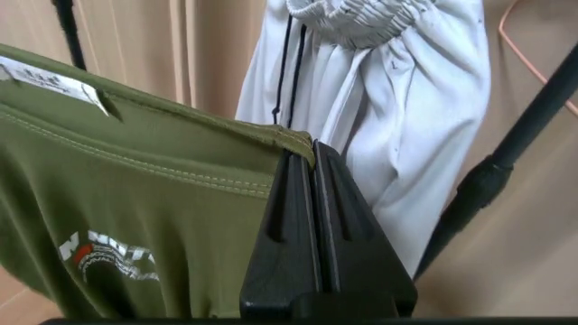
From where the picture was taken, pixel (483, 171) is about 284 millimetres away.
Seen from the camera, pixel (468, 186) lies at a depth of 297 millimetres.
Measured in 3D, the distance from pixel (468, 186) to pixel (483, 171) is 22 millimetres.
